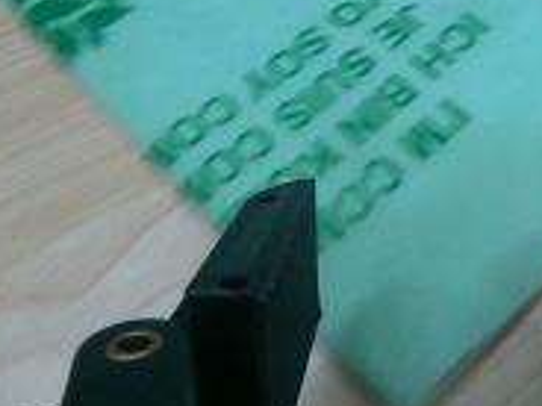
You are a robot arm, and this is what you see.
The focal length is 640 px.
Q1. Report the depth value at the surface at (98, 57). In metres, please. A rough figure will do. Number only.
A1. 0.17

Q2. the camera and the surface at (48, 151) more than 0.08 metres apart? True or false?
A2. True

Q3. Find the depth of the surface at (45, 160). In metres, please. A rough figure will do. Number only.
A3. 0.15

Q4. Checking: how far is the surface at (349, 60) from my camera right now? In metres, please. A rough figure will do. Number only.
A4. 0.15

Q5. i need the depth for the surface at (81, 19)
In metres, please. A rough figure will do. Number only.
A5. 0.18

